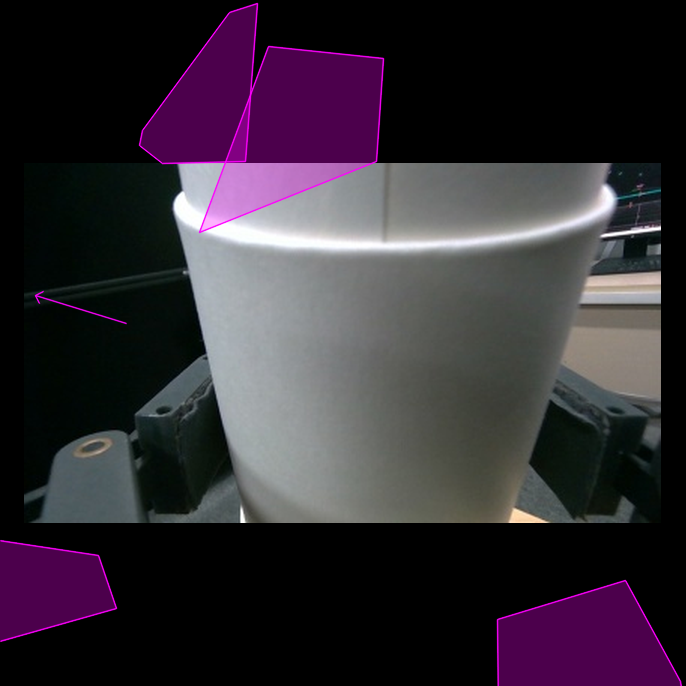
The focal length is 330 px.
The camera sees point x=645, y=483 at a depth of 0.063 m.
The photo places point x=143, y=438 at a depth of 0.065 m.
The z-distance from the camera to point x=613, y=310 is 1.177 m.
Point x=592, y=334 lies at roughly 1.250 m from the camera.
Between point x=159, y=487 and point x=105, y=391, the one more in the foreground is point x=159, y=487.
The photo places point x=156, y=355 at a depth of 1.171 m.
